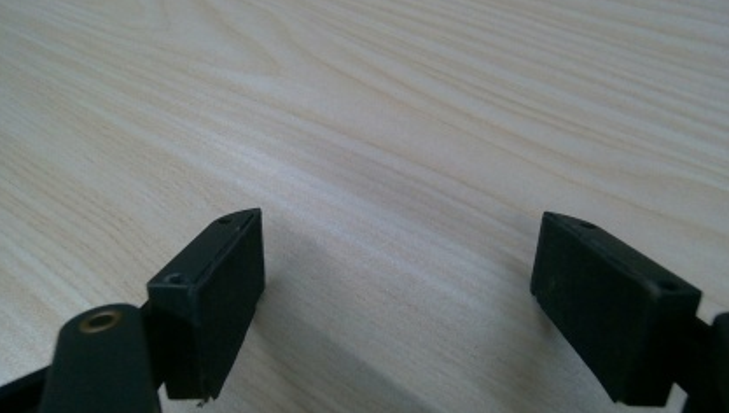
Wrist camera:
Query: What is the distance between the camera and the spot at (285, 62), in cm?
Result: 14.9 centimetres.
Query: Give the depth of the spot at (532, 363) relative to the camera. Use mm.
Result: 96 millimetres.
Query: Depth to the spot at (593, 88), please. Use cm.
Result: 14.3 centimetres.
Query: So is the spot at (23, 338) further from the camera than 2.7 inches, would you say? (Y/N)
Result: Y.
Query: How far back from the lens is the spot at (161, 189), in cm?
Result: 11.9 centimetres.
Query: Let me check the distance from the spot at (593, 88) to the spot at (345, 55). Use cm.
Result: 9.6 centimetres.
